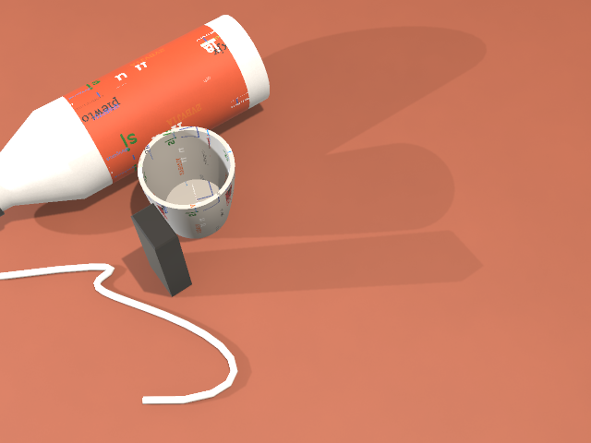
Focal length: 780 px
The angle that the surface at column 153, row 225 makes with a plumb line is 90°.
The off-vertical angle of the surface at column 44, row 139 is 64°.
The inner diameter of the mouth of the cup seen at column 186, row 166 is 49 millimetres.
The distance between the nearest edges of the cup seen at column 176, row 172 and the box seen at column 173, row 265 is 6 millimetres.
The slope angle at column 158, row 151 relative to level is 85°.
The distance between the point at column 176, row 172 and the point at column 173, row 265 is 75 millimetres.
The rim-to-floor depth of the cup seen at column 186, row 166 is 45 millimetres.
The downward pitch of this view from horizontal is 62°.
